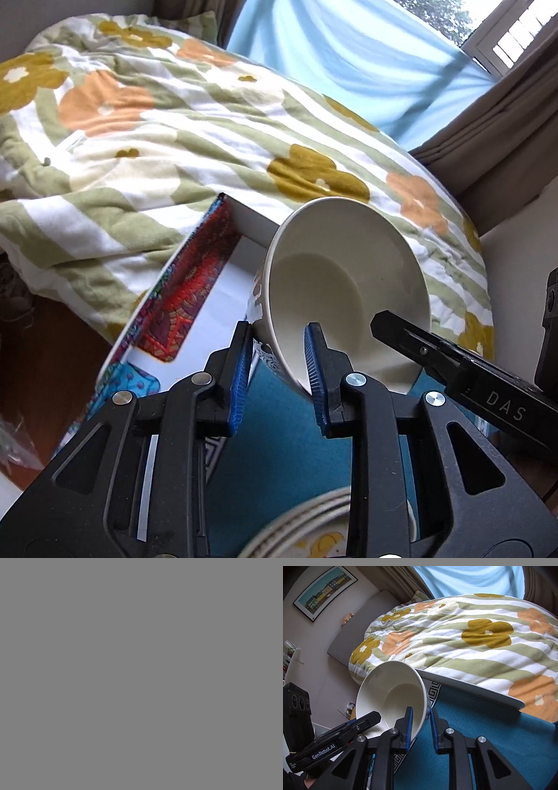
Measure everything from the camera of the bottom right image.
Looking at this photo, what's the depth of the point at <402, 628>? 792 mm
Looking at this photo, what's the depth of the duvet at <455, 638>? 508 mm
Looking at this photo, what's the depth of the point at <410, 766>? 167 mm
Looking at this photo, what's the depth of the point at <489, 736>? 131 mm
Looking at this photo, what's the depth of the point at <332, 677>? 903 mm
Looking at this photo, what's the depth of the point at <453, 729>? 76 mm
